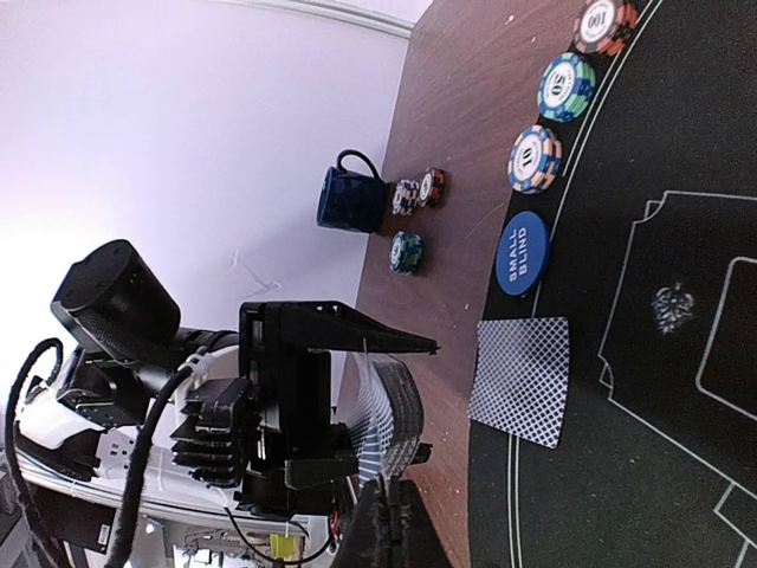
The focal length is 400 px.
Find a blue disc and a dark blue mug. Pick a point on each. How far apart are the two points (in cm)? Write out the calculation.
Blue disc: pixel (524, 245), depth ≈ 21.5 cm
Dark blue mug: pixel (353, 198), depth ≈ 54.2 cm
Difference across the image ≈ 15.3 cm
Depth difference = 54.2 - 21.5 = 32.7 cm
Total distance = sqrt(difference across the image^2 + depth difference^2) = sqrt(15.3^2 + 32.7^2) = 36.1 cm
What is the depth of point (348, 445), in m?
0.23
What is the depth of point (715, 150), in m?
0.10
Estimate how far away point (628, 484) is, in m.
0.12
